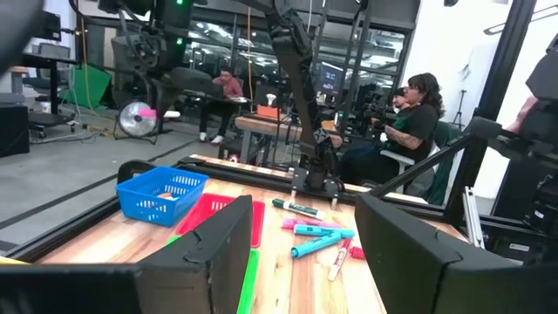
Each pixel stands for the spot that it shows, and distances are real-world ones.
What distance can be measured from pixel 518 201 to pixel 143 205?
10.453 feet

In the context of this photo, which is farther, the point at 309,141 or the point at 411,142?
the point at 411,142

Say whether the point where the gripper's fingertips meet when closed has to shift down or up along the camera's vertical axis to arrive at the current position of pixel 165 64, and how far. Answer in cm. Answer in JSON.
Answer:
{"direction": "up", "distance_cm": 16.9}

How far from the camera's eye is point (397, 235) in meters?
0.076

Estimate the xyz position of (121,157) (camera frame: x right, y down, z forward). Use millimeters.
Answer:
(-1883, -28, 3322)

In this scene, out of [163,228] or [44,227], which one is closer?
[163,228]

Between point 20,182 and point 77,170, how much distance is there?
46.7 cm

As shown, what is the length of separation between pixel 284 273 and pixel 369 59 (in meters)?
4.095

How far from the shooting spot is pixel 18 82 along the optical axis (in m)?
3.340

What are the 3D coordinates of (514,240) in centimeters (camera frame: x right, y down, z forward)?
(58.6, 20.1, 69.9)

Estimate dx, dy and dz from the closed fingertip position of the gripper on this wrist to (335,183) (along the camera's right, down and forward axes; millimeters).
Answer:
(135, 44, 645)

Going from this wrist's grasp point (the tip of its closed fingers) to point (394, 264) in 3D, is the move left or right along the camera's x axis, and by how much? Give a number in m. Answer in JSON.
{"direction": "right", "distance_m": 0.022}

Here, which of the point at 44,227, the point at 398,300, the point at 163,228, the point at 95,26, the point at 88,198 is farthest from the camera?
the point at 95,26

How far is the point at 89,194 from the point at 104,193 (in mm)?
106

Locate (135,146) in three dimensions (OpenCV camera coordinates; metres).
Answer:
(-1.953, -0.173, 3.780)

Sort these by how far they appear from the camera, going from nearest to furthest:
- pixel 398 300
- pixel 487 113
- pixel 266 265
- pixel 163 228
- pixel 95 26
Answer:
1. pixel 398 300
2. pixel 266 265
3. pixel 163 228
4. pixel 487 113
5. pixel 95 26

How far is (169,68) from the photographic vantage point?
17.85 inches

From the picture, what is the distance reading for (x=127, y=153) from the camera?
3.486 meters

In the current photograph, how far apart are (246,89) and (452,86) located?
275.1 centimetres

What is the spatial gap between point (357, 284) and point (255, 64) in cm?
405.0

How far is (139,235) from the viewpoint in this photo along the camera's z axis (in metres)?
0.449

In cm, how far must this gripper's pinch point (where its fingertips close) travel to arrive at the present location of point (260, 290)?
31.0

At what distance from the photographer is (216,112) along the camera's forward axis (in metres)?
3.788

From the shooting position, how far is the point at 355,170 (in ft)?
7.251

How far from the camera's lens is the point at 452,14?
11.376ft

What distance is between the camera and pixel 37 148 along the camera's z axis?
10.334ft

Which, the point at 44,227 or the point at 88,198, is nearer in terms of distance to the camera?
the point at 44,227
